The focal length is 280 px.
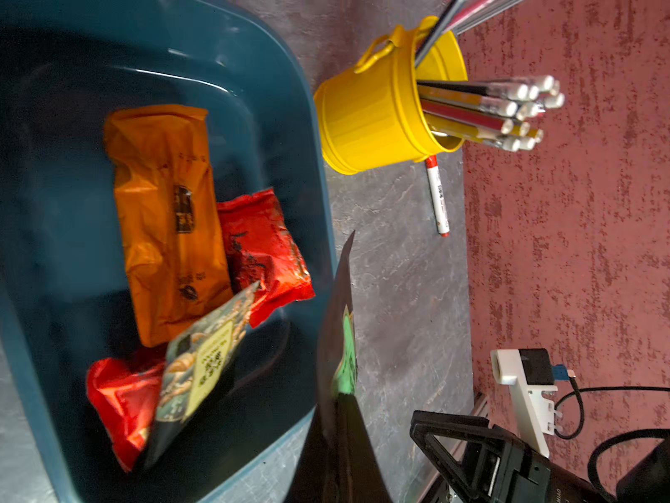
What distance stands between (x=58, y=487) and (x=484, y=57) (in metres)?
0.712

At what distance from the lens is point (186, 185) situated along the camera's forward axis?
173 millimetres

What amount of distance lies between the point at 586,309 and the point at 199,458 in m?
0.600

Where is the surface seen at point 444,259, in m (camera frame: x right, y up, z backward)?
(0.188, -0.013, -0.482)

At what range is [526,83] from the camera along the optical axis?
0.150m

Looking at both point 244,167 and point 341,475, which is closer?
point 341,475

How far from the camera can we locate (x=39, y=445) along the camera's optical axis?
0.108 metres

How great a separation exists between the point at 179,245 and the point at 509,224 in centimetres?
57.2

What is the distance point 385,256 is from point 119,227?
0.275 metres

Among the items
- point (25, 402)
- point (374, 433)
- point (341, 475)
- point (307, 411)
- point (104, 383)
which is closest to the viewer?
point (341, 475)

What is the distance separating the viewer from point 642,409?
455mm

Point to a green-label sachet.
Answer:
(343, 348)

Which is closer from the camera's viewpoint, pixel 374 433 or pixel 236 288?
pixel 236 288

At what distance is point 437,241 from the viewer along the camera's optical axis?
46.3cm

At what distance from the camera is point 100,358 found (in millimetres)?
169

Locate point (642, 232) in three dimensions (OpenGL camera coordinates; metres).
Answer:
(0.460, 0.027, -0.419)

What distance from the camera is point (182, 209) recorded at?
171 millimetres

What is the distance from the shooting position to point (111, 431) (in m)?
0.142
